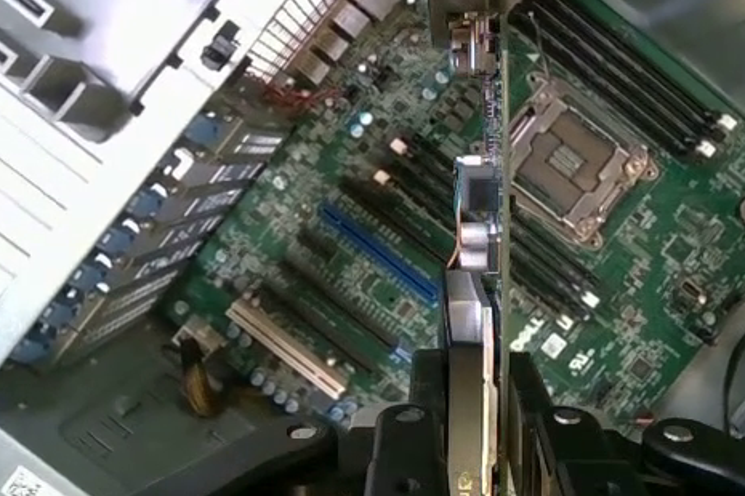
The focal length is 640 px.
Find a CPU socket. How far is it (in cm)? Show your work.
Position in the image: (575, 165)
Edge pixels: (534, 214), (606, 110)
Apparent size = sqrt((606 - 534)^2 + (214 - 110)^2) = 126 px
True size ≈ 7.8 cm
Distance from the camera = focal length * true size / apparent size = 640 * 7.8 / 126 = 39.6 cm
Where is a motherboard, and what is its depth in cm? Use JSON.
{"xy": [657, 205], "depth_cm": 39.3}
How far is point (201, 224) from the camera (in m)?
0.354
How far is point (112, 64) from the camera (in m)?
0.404
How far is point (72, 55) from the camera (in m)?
0.403
